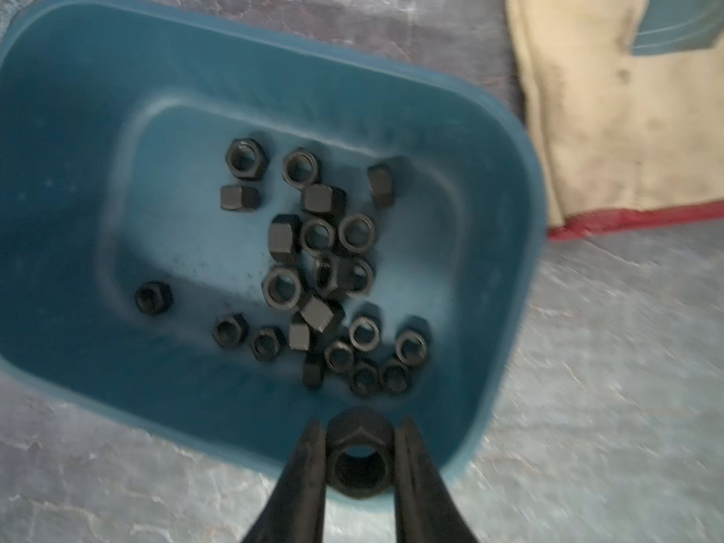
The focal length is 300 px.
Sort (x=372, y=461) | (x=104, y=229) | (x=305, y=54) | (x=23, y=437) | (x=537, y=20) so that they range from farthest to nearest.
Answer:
(x=23, y=437) → (x=104, y=229) → (x=537, y=20) → (x=305, y=54) → (x=372, y=461)

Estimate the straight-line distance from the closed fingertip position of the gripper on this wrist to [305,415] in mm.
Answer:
85

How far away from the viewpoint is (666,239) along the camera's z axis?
0.561ft

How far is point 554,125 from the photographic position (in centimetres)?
16.3

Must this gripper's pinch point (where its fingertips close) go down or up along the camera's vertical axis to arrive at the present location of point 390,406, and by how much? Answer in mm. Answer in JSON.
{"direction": "down", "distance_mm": 25}

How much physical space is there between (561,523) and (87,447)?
0.306 m

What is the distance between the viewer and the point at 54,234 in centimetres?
16.1

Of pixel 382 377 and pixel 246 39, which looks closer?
pixel 246 39

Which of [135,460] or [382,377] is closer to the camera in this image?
[382,377]

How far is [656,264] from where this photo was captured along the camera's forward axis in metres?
0.172

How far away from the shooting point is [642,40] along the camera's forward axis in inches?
5.83

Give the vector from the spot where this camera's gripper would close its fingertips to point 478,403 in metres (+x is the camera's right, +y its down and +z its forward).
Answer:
(0.047, -0.002, 0.024)

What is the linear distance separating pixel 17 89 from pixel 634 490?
0.366m

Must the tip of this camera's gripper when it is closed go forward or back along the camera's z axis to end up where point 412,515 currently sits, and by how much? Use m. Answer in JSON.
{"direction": "back", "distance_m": 0.034}

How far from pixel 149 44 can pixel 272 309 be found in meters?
0.141

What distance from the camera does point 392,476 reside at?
0.282ft

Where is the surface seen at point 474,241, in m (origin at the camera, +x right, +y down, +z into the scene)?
(0.062, -0.015, 0.169)

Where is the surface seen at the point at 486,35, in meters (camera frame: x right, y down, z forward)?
(0.069, -0.124, 0.171)

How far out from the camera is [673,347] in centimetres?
17.4

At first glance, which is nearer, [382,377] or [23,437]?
[382,377]

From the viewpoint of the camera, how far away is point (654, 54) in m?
0.148

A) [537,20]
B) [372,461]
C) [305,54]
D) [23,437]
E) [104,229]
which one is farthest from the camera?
[23,437]

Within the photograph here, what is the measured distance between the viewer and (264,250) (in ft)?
0.603

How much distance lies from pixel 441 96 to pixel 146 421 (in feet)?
0.611

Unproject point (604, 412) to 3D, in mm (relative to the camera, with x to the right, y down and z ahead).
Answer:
(138, 75, 178)

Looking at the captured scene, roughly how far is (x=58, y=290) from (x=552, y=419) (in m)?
0.287

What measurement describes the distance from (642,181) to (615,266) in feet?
0.142
